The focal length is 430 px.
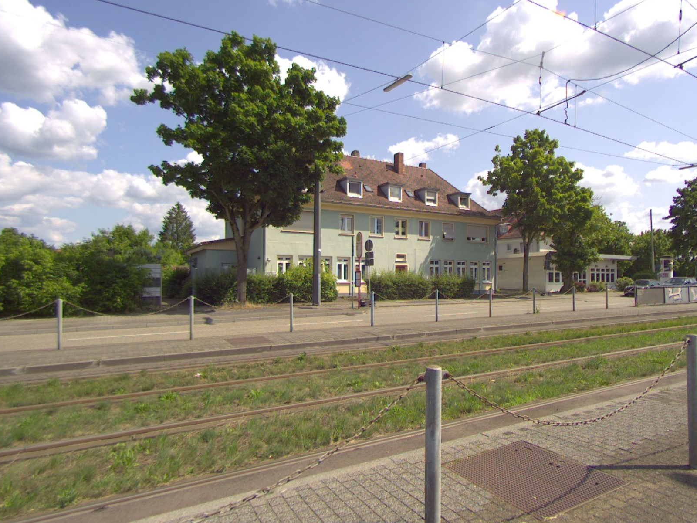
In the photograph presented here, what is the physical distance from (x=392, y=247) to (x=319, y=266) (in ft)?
27.5

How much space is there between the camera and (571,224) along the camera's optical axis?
36339 mm

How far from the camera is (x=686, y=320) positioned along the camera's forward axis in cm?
1369

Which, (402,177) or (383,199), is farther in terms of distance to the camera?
(402,177)

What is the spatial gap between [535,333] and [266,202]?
1381 centimetres

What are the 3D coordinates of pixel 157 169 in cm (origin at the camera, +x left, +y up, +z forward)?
(780, 360, 1798)

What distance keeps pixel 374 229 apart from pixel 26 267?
20256mm

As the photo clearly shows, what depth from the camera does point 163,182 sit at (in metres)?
18.3

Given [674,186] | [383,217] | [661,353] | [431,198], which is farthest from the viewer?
[674,186]

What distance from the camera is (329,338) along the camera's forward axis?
952cm

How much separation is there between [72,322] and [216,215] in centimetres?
725

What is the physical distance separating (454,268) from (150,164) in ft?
78.0

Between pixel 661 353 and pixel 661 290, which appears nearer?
pixel 661 353

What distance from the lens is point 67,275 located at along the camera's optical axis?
682 inches

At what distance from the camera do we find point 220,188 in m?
19.1

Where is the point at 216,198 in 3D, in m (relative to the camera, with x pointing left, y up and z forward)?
(5.73, 2.66, 19.03)

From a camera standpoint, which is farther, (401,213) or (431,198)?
(431,198)

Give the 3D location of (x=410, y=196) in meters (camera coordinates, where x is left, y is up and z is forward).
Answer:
(-4.98, 4.96, 33.93)

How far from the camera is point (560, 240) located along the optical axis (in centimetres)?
3786

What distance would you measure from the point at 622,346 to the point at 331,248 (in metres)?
21.7

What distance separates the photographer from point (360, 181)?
32.2 meters

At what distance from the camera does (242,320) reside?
15.7 metres

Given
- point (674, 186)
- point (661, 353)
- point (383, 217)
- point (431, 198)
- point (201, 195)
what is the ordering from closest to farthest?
point (661, 353), point (201, 195), point (383, 217), point (431, 198), point (674, 186)
